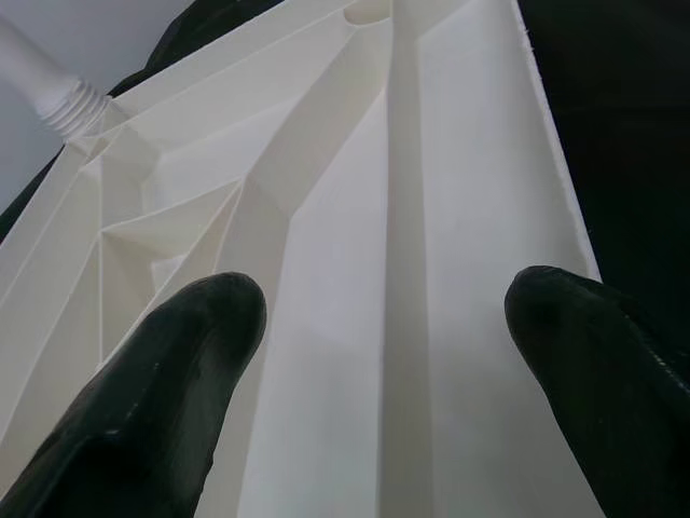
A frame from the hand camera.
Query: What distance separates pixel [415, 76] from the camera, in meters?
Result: Looks like 0.216m.
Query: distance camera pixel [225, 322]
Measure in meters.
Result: Maybe 0.081m.
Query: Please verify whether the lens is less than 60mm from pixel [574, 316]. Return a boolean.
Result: false
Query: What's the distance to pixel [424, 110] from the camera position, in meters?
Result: Roughly 0.207m from the viewpoint.
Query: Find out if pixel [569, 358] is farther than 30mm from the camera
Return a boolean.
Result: true
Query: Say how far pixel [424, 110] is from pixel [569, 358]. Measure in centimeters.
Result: approx 15.6cm
